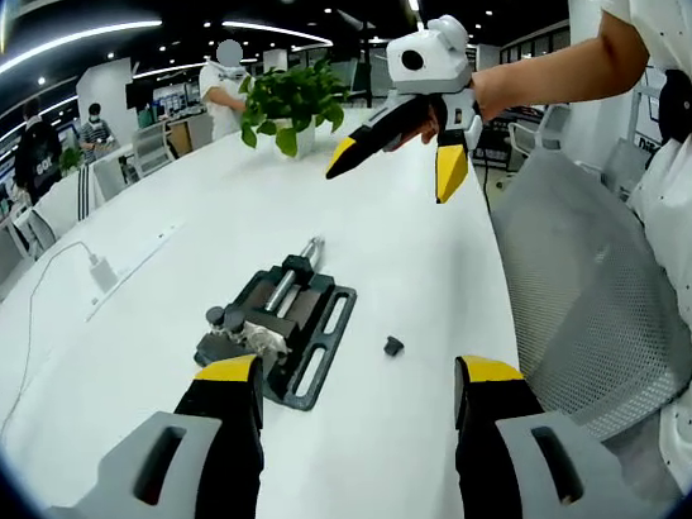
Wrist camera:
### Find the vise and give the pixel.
(275, 323)

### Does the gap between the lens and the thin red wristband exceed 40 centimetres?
Not visible

